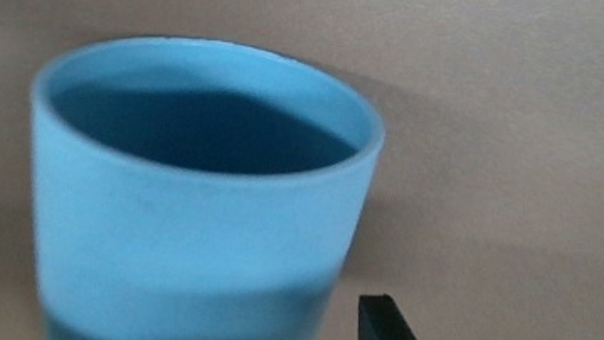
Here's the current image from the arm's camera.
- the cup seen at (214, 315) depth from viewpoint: 12.8 cm.
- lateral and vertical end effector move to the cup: 1.1 cm to the right, 1.8 cm up.
